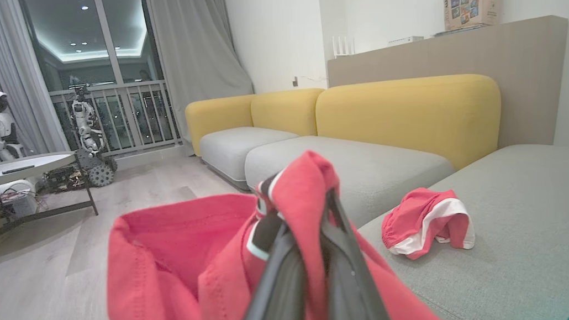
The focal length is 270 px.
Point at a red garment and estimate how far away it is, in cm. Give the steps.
Position in the image: (428, 216)
Endpoints: (382, 230), (467, 214)
Size in the image = √((467 - 382)² + (230 - 214)²) = 86 px
Actual size ≈ 16.8 cm
Depth = focal length · actual size / size in the image = 270 · 16.8 / 86 = 52.7 cm
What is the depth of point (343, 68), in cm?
210.5
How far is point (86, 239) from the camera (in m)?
1.548
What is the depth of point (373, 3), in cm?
216.3
